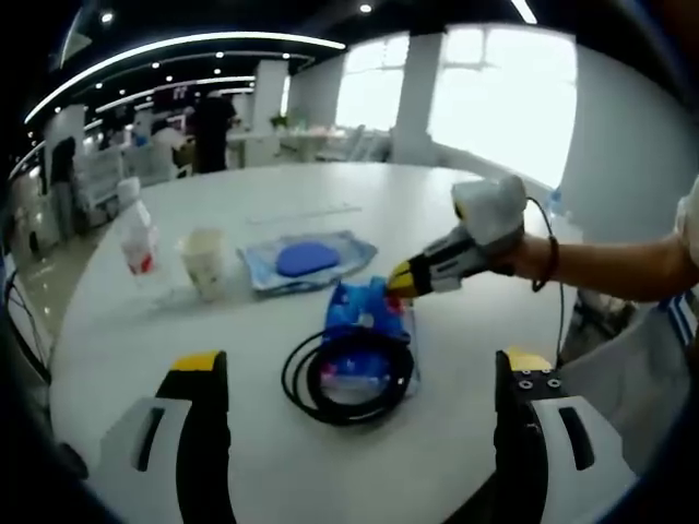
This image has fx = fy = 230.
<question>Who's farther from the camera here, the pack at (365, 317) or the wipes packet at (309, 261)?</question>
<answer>The wipes packet</answer>
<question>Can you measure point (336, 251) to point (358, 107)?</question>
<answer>4056mm</answer>
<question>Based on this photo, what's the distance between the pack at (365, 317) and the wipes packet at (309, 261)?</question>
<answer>139mm</answer>
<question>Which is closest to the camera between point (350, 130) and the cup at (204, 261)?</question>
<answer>The cup at (204, 261)</answer>
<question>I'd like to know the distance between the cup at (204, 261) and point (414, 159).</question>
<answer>1605mm</answer>
